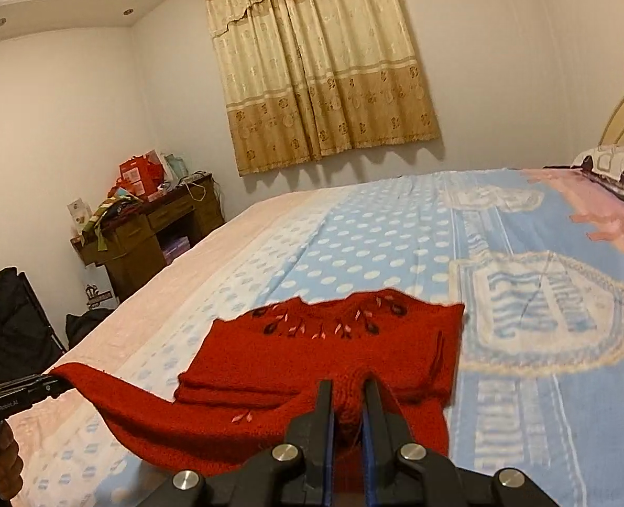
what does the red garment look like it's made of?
knitted wool or similar yarn
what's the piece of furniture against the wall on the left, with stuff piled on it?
a wooden desk
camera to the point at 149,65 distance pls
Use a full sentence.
From the viewpoint of this photo, the point at 149,65 is 246 cm away.
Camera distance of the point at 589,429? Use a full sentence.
The camera is separated from the point at 589,429 by 18 cm.
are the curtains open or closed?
closed
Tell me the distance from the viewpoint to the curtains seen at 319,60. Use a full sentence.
In this image, the depth of the curtains seen at 319,60 is roughly 197 cm.
